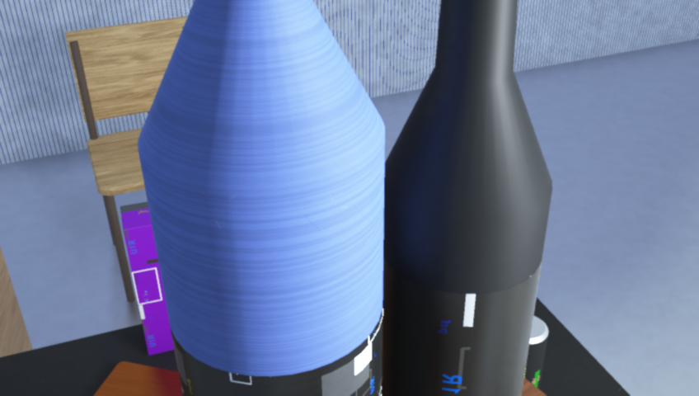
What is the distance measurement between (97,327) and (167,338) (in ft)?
5.110

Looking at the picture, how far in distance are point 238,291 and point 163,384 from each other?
76.2cm

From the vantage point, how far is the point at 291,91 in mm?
225

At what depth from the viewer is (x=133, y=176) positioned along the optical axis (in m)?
2.364

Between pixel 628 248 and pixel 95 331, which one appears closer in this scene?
pixel 95 331

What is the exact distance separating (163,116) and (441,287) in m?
0.141

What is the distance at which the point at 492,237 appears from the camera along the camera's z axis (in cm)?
29.6

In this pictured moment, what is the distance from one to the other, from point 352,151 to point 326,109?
1.6cm

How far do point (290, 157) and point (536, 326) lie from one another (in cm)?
69.0

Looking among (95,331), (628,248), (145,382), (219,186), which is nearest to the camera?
(219,186)

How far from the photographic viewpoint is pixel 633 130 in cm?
365.7

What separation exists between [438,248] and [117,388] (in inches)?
29.81

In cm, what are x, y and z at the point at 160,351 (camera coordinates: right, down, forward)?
(-26.4, 21.5, 101.3)

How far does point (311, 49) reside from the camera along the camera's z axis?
0.230m

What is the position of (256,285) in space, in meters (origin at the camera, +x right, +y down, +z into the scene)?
(-0.031, 0.029, 0.242)

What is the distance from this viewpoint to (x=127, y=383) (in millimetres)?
950

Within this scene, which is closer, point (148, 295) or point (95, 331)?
point (148, 295)

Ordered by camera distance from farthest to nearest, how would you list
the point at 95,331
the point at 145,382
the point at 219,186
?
the point at 95,331 > the point at 145,382 > the point at 219,186

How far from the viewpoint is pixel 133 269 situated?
93.5 cm

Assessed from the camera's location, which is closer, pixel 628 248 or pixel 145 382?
pixel 145 382

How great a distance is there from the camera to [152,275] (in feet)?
3.115

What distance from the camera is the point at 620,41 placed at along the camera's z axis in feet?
15.037

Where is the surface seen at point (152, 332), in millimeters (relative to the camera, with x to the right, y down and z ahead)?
(-270, 184, 993)
